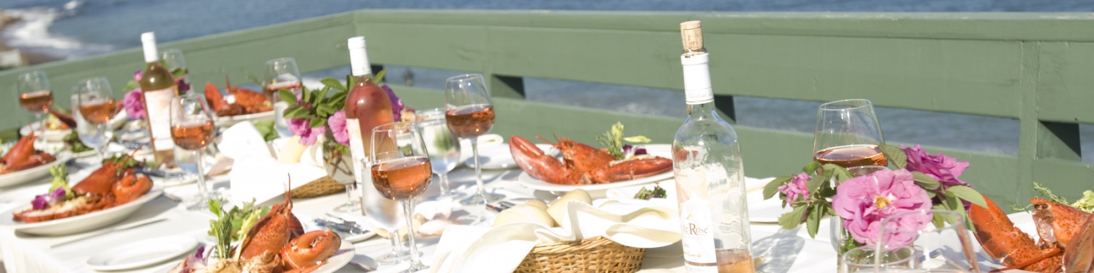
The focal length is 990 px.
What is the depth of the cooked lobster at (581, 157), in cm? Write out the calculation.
Edge pixels: (513, 159), (672, 168)
Real size ≈ 30.4 cm
Size in the image = √((672 − 513)² + (168 − 159)²) = 159 px
Depth = focal length × real size / size in the image = 990 × 30.4 / 159 = 189.3 cm
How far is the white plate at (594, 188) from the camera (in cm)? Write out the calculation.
Edge pixels: (520, 184), (671, 150)
Real size ≈ 29.0 cm
Size in the image = √((671 − 520)² + (184 − 150)²) = 155 px
Depth = focal length × real size / size in the image = 990 × 29.0 / 155 = 185.2 cm
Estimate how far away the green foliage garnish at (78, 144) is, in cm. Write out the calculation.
Edge pixels: (70, 130), (90, 150)
Real size ≈ 8.5 cm
Size in the image = √((90 − 70)² + (150 − 130)²) = 28 px
Depth = focal length × real size / size in the image = 990 × 8.5 / 28 = 300.5 cm
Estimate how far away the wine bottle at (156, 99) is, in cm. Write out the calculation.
Edge pixels: (147, 32), (173, 167)
Real size ≈ 33.2 cm
Size in the image = √((173 − 147)² + (167 − 32)²) = 137 px
Depth = focal length × real size / size in the image = 990 × 33.2 / 137 = 239.9 cm
